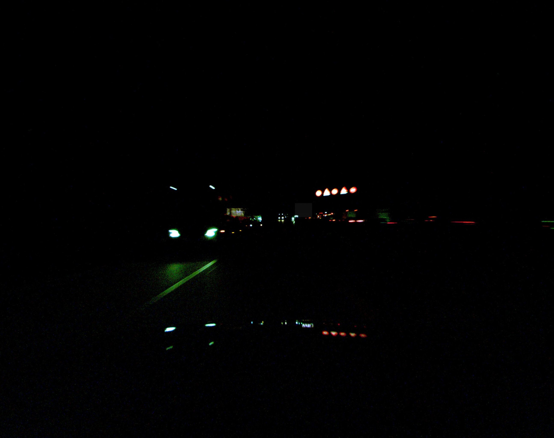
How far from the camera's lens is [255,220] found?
2163cm

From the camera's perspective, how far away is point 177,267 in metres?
7.16

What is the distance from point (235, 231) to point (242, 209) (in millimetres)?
2713

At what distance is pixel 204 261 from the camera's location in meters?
8.11

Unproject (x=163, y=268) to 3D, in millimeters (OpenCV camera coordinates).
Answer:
(-4131, 1698, 7017)

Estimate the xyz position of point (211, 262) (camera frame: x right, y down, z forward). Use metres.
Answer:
(-2.63, 1.64, 7.67)

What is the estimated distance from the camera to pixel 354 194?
141 feet

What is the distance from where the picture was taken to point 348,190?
1677 inches

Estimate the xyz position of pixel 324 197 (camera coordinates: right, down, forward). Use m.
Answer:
(10.40, -5.28, 43.60)

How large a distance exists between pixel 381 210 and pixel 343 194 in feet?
47.6

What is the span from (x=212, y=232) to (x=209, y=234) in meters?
0.16

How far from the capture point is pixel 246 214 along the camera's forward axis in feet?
54.7

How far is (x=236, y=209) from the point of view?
1326 cm

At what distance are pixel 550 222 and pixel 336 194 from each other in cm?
3872

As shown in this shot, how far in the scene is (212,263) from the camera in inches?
294

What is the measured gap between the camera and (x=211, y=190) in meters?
9.67
